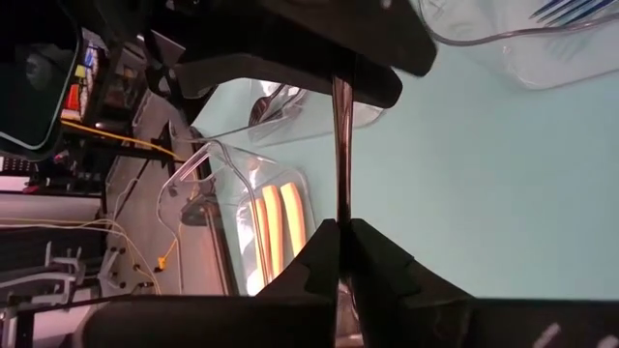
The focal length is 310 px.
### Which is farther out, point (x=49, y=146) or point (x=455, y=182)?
point (x=455, y=182)

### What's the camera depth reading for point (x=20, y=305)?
about 279.9 centimeters

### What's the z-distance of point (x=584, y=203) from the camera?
about 18.3 centimeters

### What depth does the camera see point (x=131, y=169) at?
about 364.4 centimeters

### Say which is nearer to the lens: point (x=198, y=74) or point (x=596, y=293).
point (x=198, y=74)

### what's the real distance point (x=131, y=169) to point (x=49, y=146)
about 410.4 centimeters

